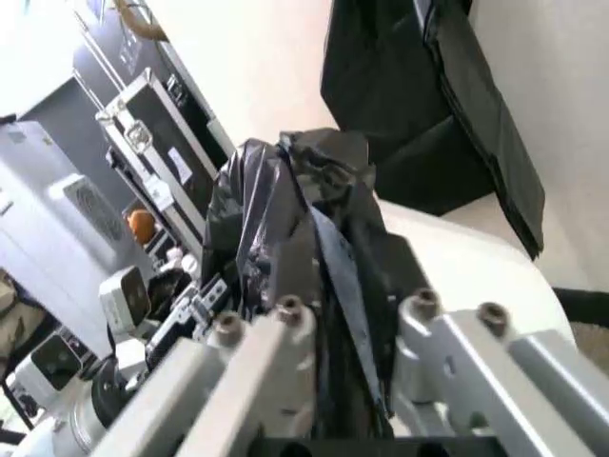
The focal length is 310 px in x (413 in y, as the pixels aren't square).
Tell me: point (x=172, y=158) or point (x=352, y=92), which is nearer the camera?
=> point (x=352, y=92)
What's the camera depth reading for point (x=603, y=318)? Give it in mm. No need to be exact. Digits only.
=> 442
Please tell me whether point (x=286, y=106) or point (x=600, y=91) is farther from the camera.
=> point (x=286, y=106)
